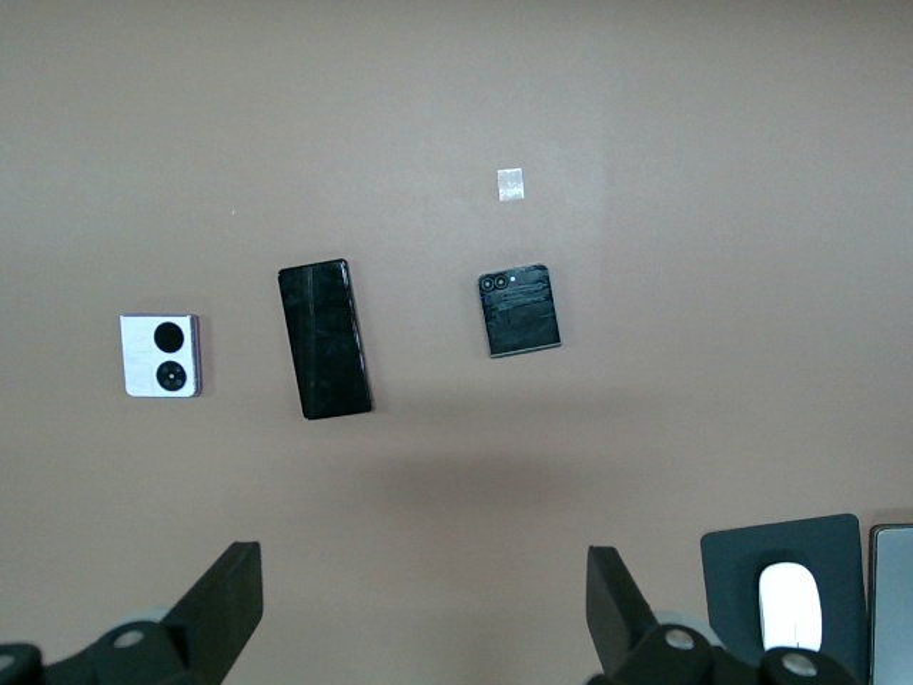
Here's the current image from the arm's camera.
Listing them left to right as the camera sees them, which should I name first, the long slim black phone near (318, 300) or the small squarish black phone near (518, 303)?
the long slim black phone
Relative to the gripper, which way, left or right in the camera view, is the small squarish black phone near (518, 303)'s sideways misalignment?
right
